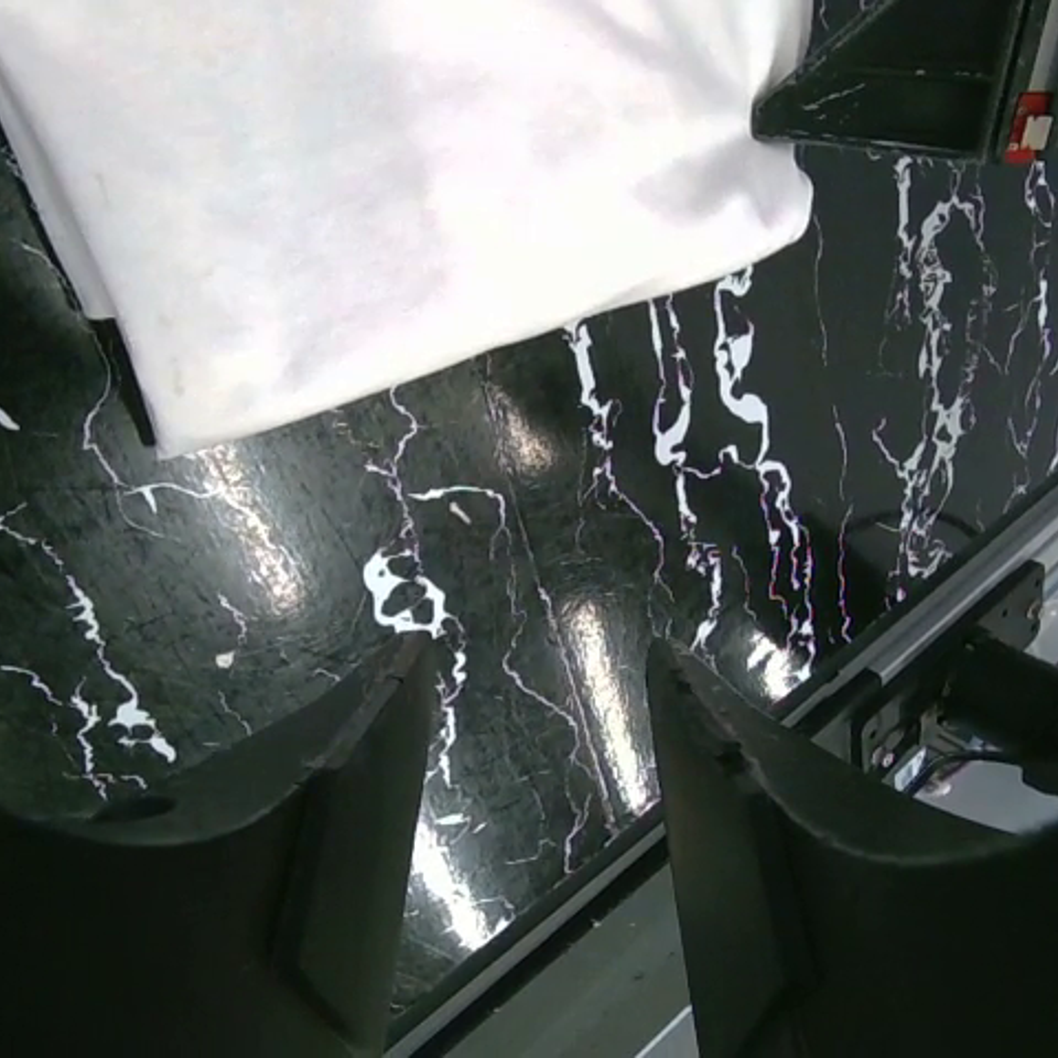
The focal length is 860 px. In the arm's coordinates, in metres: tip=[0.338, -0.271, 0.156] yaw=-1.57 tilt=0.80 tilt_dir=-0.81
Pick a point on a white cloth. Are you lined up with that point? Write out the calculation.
White cloth: at (318, 199)
Where the gripper would land, going straight down: (260, 467)
Offset right in the picture ≈ 0.015 m
Offset up in the picture ≈ 0.074 m
Picture right, in the arm's axes = (cos(yaw), sin(yaw)) = (cos(-1.57), sin(-1.57)) = (0.001, -1.000)
Picture up, in the arm's axes = (-sin(yaw), cos(yaw)) = (1.000, 0.001)
Move = offset right × picture right + offset up × picture up = 0.015 × (0.001, -1.000) + 0.074 × (1.000, 0.001) = (0.074, -0.015) m
Target = tip + move = (0.338, -0.271) + (0.074, -0.015) = (0.412, -0.286) m
Distance to move = √(0.074² + (-0.015)²) = 0.076 m
Lined up (within 0.02 m)? 0.076 ≥ 0.02, so no
